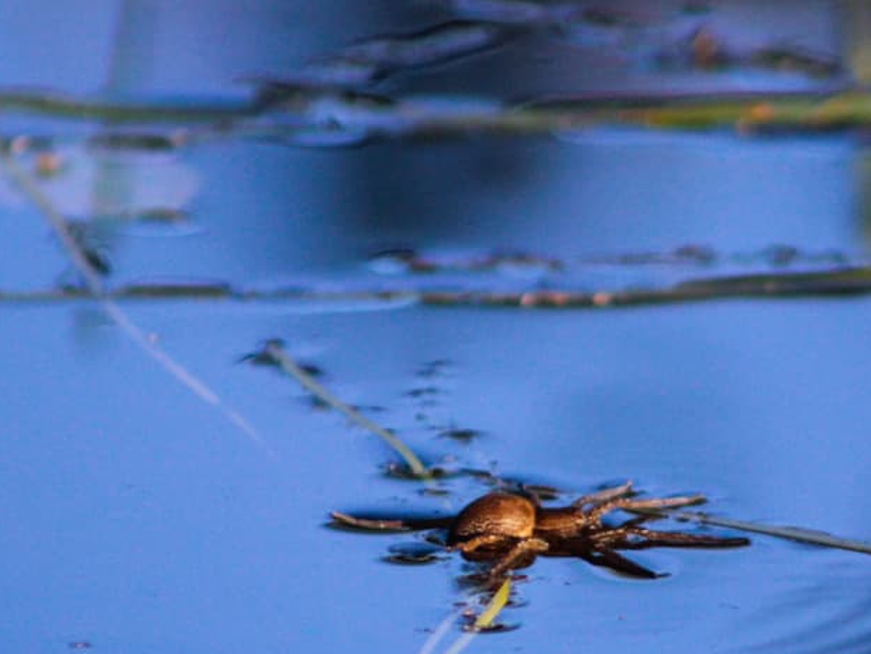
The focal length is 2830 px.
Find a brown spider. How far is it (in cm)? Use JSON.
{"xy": [553, 530], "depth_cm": 29.0}
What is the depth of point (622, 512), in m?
0.298
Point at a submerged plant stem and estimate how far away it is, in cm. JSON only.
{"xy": [40, 205], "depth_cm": 37.7}
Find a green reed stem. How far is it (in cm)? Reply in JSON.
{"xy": [340, 405], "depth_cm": 32.0}
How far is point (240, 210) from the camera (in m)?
0.382
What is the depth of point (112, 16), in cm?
46.3
